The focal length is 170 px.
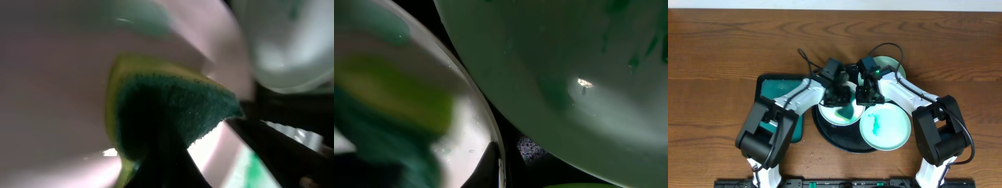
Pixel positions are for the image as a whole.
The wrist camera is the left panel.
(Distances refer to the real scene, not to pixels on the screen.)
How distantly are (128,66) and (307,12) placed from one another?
0.456 ft

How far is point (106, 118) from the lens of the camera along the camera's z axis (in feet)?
0.334

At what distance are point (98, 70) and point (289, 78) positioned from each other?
155 mm

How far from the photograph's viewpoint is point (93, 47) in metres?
0.086

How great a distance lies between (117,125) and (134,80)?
0.095ft

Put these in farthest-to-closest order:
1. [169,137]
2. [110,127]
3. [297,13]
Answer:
[297,13] → [110,127] → [169,137]

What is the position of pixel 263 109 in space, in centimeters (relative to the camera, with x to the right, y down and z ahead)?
(7.1, 1.1, 12.6)

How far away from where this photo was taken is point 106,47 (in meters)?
0.090

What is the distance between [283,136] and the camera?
0.109 meters

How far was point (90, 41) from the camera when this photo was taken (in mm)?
84

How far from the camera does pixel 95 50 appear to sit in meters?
0.087

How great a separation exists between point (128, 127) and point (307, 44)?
158 mm

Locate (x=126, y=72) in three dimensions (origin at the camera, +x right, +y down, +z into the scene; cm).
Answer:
(-2.5, -1.3, 9.9)

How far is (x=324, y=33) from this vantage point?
13.9cm

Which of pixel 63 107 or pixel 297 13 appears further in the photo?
pixel 297 13

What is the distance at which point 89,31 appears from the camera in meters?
0.082

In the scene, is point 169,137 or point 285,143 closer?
point 169,137

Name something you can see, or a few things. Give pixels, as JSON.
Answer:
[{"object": "sponge", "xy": [172, 115]}, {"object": "white plate", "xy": [52, 78]}]
